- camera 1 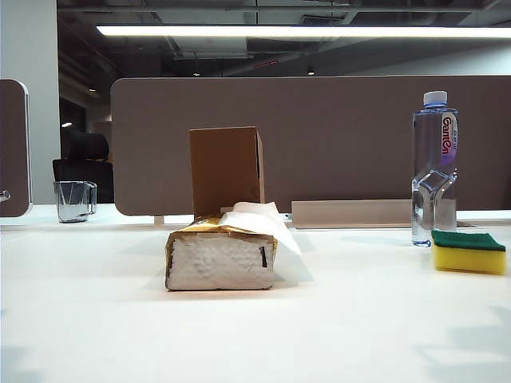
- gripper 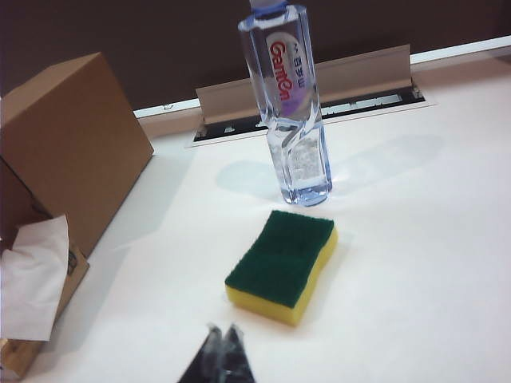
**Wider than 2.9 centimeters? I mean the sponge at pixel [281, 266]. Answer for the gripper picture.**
Yes.

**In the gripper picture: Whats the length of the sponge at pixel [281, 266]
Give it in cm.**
10.6 centimeters.

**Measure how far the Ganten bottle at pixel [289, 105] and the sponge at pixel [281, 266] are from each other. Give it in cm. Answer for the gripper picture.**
14.9 centimeters.

